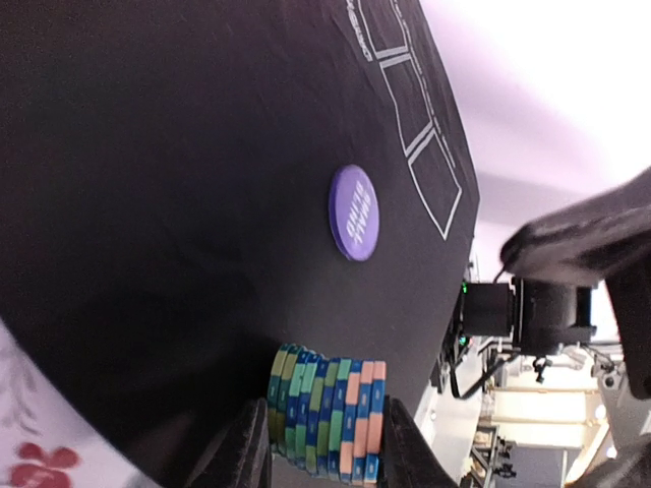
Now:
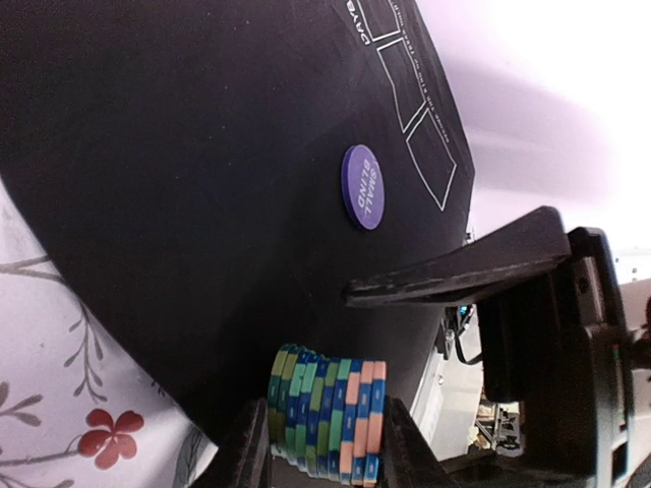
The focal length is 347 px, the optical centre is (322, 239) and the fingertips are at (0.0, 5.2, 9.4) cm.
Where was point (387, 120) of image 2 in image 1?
[386, 140]
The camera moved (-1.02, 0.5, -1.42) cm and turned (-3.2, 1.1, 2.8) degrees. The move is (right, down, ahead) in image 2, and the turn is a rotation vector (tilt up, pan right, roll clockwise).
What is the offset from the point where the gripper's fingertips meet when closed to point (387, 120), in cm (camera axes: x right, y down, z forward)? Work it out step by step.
In image 1: (386, 140)
Lens distortion: small
Without the rotation = (386, 140) rotated by (3.2, -1.1, -2.8) degrees = (375, 116)
Shift in x = 375 - 387 = -12 px
Pixels from centre = 375 - 322 = 53 px
Depth = (focal length · move right - pixels from centre · move ahead) / shift = (347 · (-1.02) - 53 · (-1.42)) / (-12) = (-353.94 - (-75.26)) / (-12) = -278.68 / (-12) = 23.2 cm
Right of the camera ≈ 4.5 cm
Down from the camera ≈ -8.4 cm
From the fingertips = (right, down, depth) - fingertips = (4.5, -8.4, 23.2) - (0.0, 5.2, 9.4) = (4.5, -13.6, 13.8) cm
Would closing now pinch that exact spot? no
